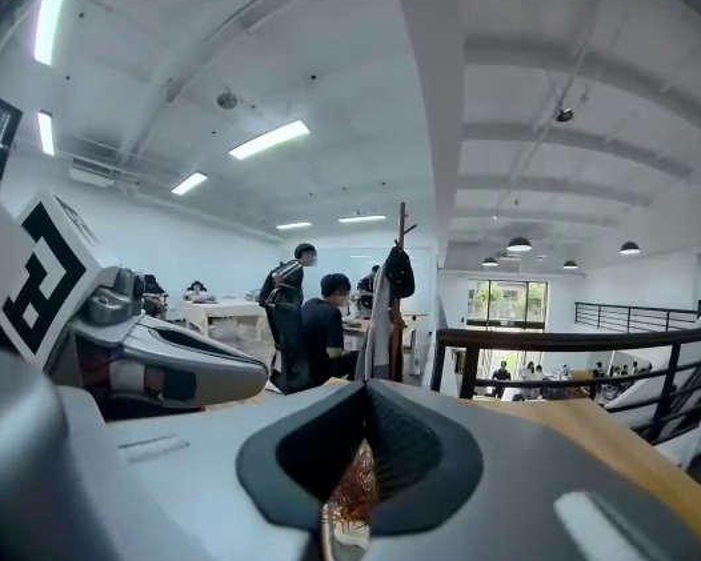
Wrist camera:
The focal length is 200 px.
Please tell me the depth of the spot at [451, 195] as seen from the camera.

Close to 179 cm.

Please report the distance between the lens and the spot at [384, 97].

About 210 cm.

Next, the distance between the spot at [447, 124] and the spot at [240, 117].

I get 315 cm.

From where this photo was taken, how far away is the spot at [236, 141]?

I'd say 302 cm.

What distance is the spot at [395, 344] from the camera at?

Depth: 114 cm.

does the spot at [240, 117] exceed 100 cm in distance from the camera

yes

